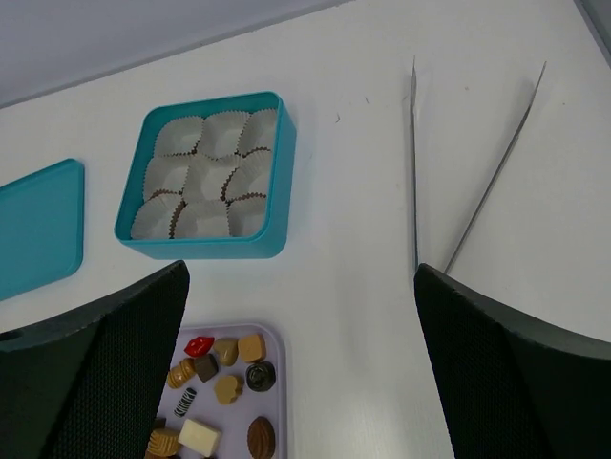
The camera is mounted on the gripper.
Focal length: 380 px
### Who is nearer to the camera, the spot at pixel (103, 381) or the spot at pixel (306, 171)? Answer in a sentence.
Measured from the camera, the closer of the spot at pixel (103, 381) and the spot at pixel (306, 171) is the spot at pixel (103, 381).

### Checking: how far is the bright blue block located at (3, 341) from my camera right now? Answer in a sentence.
This image doesn't seem to have a bright blue block in it.

### Where in the image do you see the table, and how far from the camera (in inches)?
(364, 287), 14.6 in

